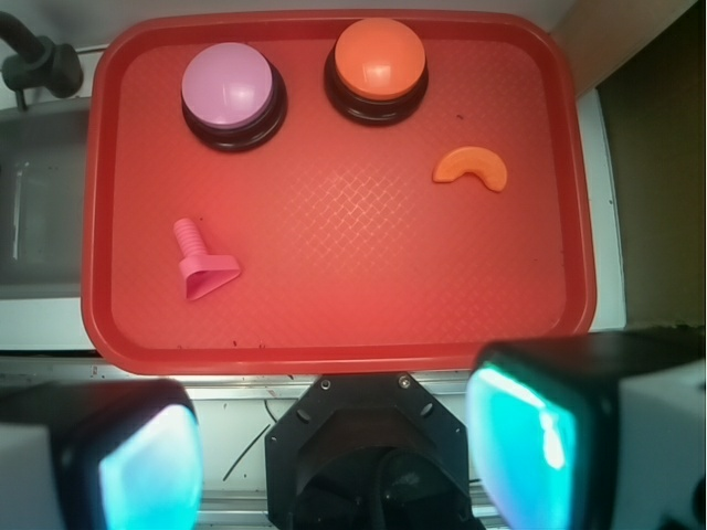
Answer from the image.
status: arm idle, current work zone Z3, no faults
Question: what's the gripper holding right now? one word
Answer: nothing

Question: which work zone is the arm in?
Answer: Z3

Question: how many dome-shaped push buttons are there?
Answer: two

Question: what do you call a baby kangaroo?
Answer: a joey

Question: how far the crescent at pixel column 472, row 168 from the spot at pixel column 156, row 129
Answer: Somewhere around 26.8 centimetres.

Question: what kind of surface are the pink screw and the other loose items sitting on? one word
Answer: tray

